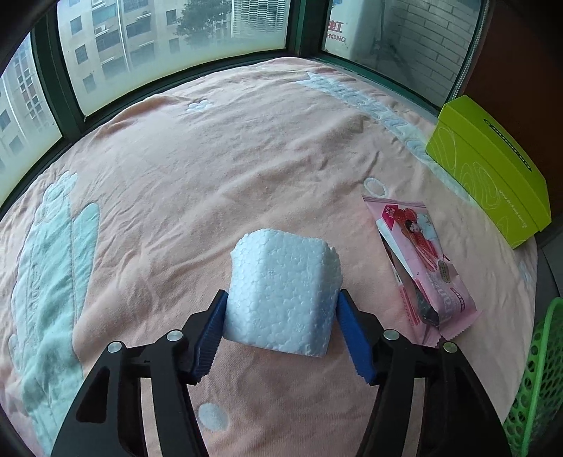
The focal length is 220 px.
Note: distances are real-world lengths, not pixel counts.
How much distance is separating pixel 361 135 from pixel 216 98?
0.731 ft

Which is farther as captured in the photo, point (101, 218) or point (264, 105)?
point (264, 105)

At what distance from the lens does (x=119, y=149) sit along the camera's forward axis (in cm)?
21.0

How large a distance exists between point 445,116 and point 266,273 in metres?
0.284

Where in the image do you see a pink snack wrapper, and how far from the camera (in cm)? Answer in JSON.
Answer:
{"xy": [419, 267], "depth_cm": 12.2}

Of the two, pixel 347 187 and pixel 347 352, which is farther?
pixel 347 187

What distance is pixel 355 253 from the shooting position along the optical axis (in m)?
0.156

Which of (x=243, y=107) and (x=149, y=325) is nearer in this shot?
(x=149, y=325)

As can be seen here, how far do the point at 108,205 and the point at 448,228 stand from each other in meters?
0.349

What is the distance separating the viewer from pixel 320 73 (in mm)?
368

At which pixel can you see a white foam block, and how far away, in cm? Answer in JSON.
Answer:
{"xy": [285, 292], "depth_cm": 10.2}

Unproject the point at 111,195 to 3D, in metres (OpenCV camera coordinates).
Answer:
(-0.177, -0.045, 0.172)

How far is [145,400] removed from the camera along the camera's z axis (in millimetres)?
93

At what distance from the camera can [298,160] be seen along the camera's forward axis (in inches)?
7.94

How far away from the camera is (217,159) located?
0.651 feet

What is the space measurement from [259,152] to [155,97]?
0.828 feet

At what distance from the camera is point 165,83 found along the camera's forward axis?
1.027 feet

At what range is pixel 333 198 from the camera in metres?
0.181

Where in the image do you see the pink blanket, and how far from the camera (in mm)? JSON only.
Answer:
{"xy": [211, 169], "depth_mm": 191}

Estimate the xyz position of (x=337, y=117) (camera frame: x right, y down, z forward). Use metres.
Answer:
(0.078, -0.166, 0.254)
